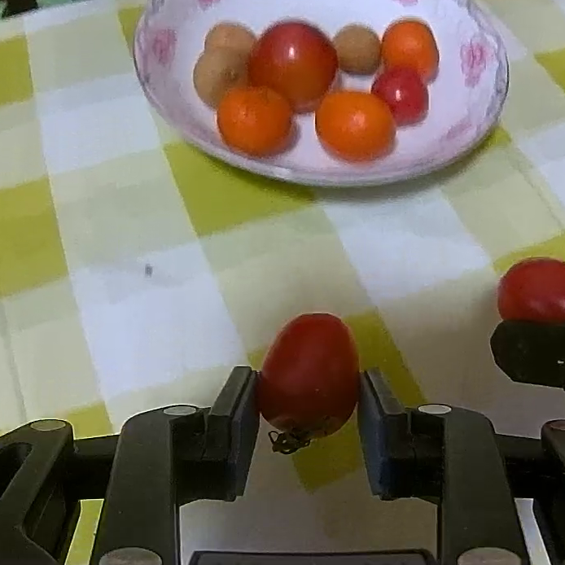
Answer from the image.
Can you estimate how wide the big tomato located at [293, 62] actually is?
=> Width-wise, the big tomato located at [293, 62] comes in at 1.5 inches.
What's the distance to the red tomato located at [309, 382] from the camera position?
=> The camera is separated from the red tomato located at [309, 382] by 5.8 inches.
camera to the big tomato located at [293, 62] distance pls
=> From where the picture was taken, the big tomato located at [293, 62] is about 10.4 inches away.
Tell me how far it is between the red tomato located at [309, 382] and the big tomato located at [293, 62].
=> A string stretched from the red tomato located at [309, 382] to the big tomato located at [293, 62] would measure 6.5 inches.
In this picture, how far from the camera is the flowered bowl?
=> The flowered bowl has a depth from the camera of 10.4 inches.
